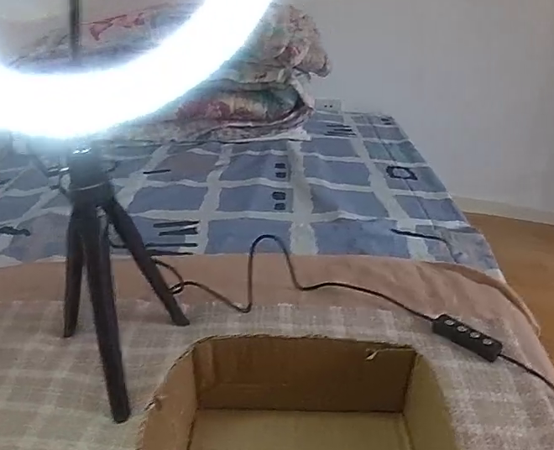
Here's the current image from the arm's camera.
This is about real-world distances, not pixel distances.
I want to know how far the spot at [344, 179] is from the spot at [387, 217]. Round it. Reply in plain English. ~18 centimeters
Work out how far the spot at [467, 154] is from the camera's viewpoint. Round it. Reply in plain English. I'd say 165 centimeters.
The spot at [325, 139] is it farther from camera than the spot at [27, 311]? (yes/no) Yes
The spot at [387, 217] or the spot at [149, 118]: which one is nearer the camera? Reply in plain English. The spot at [387, 217] is closer to the camera.
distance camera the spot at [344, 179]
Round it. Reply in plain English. That's 94 centimeters.
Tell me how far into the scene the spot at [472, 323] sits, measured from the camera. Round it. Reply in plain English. 48 centimeters.
